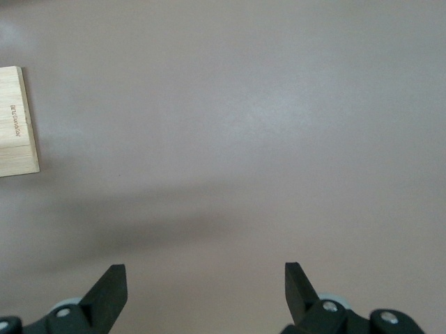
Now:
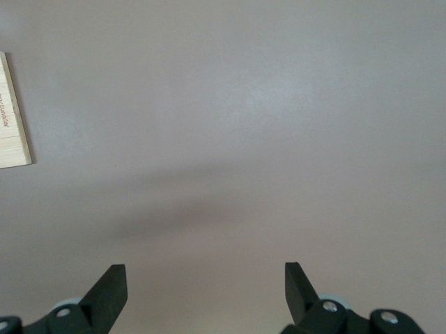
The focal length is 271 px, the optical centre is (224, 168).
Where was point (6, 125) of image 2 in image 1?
[18, 135]
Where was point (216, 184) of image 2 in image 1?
[216, 195]
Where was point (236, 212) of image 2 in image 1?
[235, 223]
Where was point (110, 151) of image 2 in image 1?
[115, 161]
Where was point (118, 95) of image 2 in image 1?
[125, 109]
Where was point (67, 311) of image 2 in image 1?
on the gripper
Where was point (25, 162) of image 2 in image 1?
[33, 170]
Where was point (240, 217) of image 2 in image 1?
[238, 228]
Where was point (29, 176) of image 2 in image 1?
[36, 184]
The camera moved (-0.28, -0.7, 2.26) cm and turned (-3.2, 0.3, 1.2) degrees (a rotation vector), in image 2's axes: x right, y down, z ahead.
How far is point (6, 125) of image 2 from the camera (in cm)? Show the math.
Same point in image 1: (18, 135)
Lens distortion: small
With the camera's turn undone = (18, 135) rotated by (3.2, -0.3, -1.2) degrees = (13, 124)
Disparity in x = 13 − 6 = 7 px, too small to triangulate
Depth by eye ≈ 56.8 cm
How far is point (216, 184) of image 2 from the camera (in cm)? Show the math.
Same point in image 1: (216, 195)
Lens distortion: small
With the camera's turn undone = (216, 195) rotated by (3.2, -0.3, -1.2) degrees = (215, 180)
Disparity in y = 180 − 184 = -4 px, too small to triangulate
Depth by eye ≈ 59.4 cm
